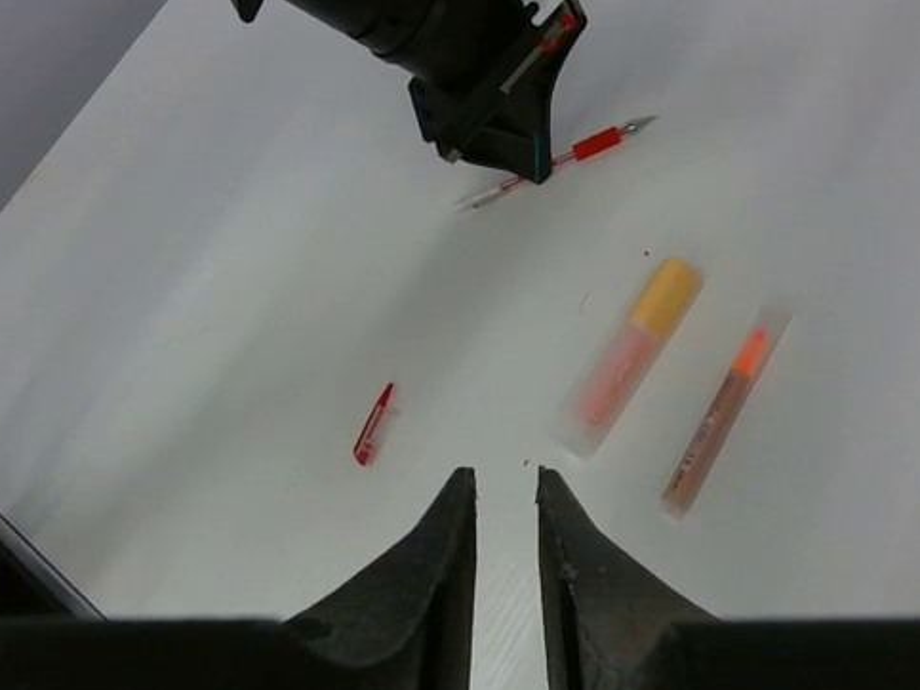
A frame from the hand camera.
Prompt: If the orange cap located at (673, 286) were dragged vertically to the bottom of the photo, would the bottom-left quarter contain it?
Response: no

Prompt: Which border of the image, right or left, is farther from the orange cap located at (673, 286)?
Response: left

